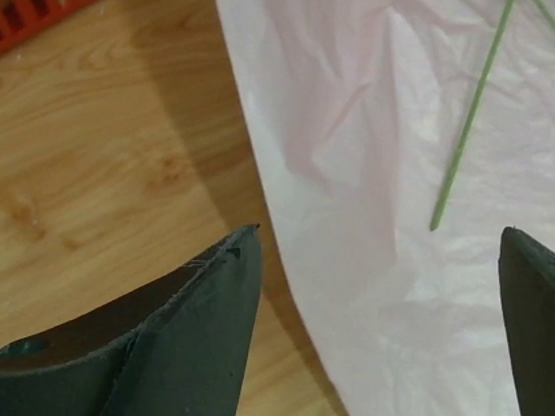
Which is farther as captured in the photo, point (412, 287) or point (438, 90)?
point (438, 90)

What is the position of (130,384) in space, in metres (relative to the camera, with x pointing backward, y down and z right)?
(-0.077, 0.022, -0.018)

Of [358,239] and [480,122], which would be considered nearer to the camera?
[358,239]

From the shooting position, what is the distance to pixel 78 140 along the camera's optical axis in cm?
40.9

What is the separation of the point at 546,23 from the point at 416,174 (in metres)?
0.189

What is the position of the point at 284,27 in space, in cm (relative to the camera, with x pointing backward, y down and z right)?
(-34.7, -10.9, 0.5)

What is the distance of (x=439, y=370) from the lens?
0.366 metres

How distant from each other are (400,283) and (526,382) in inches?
10.66

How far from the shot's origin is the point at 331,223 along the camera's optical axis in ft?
1.165

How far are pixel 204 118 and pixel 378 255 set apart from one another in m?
0.155

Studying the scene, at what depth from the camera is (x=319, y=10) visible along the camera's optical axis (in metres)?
0.394

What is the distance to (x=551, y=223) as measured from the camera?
40.3 cm

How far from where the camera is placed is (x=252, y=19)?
1.057 feet

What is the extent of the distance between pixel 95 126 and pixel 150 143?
3.8 cm

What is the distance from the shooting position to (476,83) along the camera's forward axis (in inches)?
16.95

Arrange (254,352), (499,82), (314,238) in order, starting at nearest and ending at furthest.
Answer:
(314,238) < (254,352) < (499,82)

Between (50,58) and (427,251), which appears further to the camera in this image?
(50,58)

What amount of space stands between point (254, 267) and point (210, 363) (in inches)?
1.41

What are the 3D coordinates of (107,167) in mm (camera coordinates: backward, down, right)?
(-405, -28, -110)

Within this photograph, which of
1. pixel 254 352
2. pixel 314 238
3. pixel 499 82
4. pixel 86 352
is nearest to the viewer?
pixel 86 352

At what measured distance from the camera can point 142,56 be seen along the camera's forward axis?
429 mm

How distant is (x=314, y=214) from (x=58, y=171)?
173 millimetres

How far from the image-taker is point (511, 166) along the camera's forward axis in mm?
415
